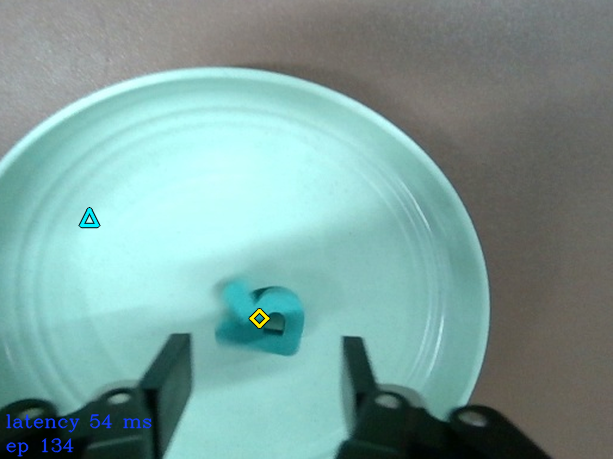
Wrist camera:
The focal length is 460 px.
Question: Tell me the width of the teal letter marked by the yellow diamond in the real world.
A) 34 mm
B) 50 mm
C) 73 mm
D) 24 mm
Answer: A)

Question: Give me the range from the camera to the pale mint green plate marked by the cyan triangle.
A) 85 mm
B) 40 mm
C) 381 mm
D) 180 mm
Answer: D)

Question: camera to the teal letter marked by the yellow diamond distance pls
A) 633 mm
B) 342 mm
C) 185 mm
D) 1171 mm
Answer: C)

